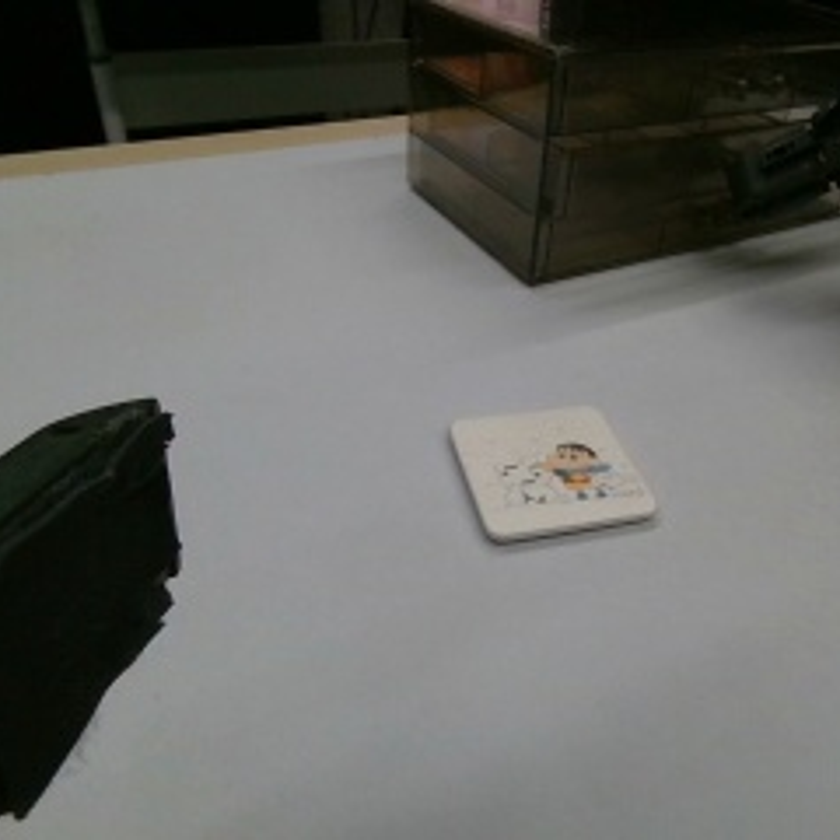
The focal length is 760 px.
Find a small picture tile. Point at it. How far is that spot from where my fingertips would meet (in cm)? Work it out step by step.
Where the fingertips would meet: pixel (558, 470), depth ≈ 11.4 cm
Small picture tile: pixel (551, 474), depth ≈ 25.2 cm
Ahead = object depth − fingertip depth = 25.2 − 11.4 = 13.8 cm
Right of the fingertips ≈ 0.9 cm
Down from the fingertips ≈ 1.0 cm
Straight-line distance = √(ahead² + right² + down²) = √(13.8² + 0.9² + 1.0²) = 13.9 cm
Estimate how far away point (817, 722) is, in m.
0.195
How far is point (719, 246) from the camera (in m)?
0.416
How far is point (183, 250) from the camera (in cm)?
36.6
